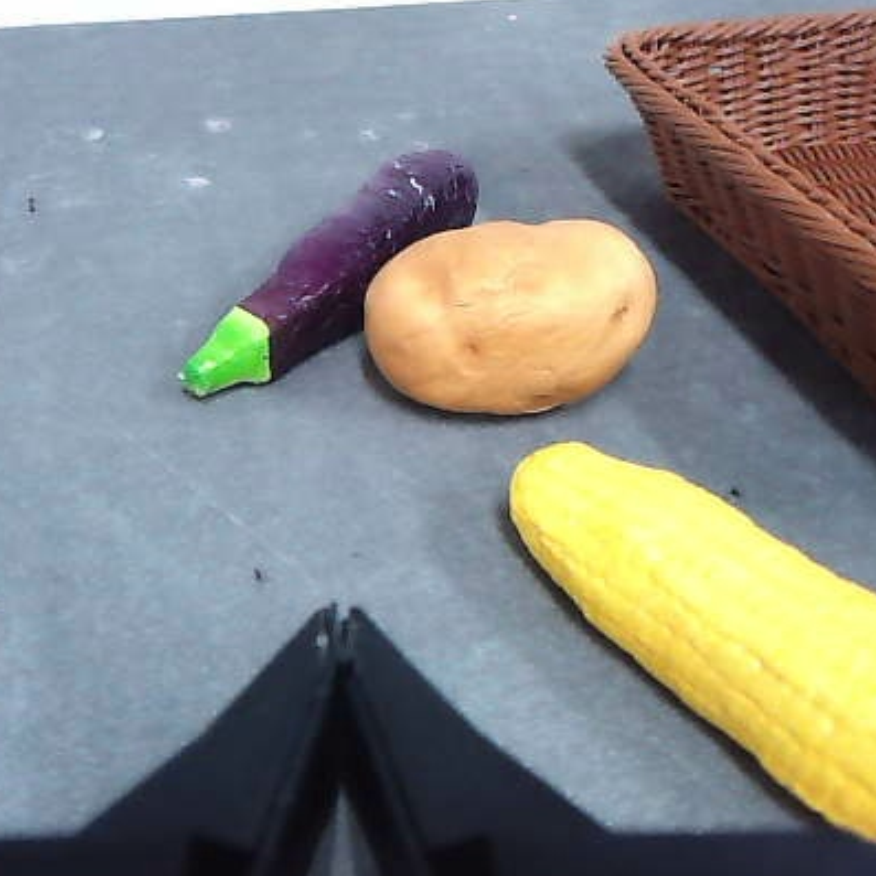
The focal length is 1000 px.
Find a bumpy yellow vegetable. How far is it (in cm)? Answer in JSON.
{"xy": [863, 707], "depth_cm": 19.9}
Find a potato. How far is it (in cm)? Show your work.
Pixel: (501, 316)
Endpoints: (364, 321), (651, 314)
Apparent span = sqrt((651 - 364)**2 + (321 - 314)**2) = 287 px
Physical span ~ 9.0 cm
Distance = focal length * physical span / apparent span = 1000 * 9.0 / 287 = 31.4 cm
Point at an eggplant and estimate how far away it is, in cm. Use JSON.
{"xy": [305, 310], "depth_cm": 34.6}
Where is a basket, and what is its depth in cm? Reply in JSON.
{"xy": [848, 148], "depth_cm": 48.6}
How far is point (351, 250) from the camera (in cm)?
36.2
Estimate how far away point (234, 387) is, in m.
0.35
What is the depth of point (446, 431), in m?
0.33
